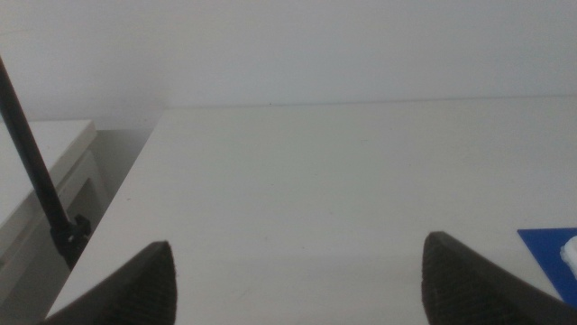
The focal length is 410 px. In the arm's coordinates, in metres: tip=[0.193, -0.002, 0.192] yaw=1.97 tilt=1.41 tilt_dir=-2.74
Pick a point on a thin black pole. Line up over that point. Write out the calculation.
Thin black pole: at (37, 171)
Where the gripper would land: below the picture
Error right in the picture ≈ -0.280 m
Error up in the picture ≈ 0.296 m
Picture right, in the arm's axes = (cos(yaw), sin(yaw)) = (cos(1.97), sin(1.97)) = (-0.389, 0.921)
Picture up, in the arm's axes = (-sin(yaw), cos(yaw)) = (-0.921, -0.389)
Move = error right × picture right + error up × picture up = -0.280 × (-0.389, 0.921) + 0.296 × (-0.921, -0.389) = (-0.164, -0.373) m
Goal = tip + move = (0.193, -0.002) + (-0.164, -0.373) = (0.029, -0.375) m
Distance to move = √((-0.164)² + (-0.373)²) = 0.407 m
Lined up before the move (within 0.02 m)? 0.407 ≥ 0.02, so no
